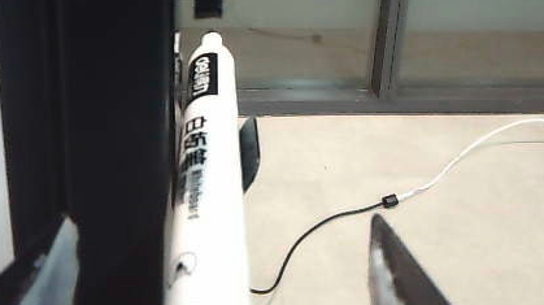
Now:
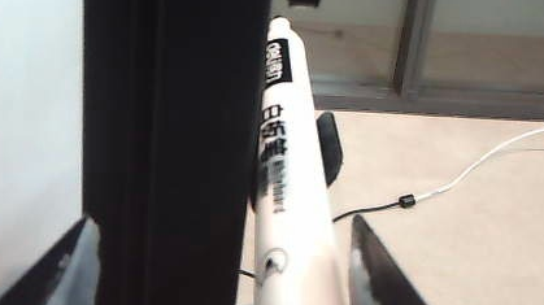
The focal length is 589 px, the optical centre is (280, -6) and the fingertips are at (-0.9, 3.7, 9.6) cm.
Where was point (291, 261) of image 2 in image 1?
[199, 264]
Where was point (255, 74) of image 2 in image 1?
[159, 85]
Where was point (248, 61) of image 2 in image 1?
[151, 73]
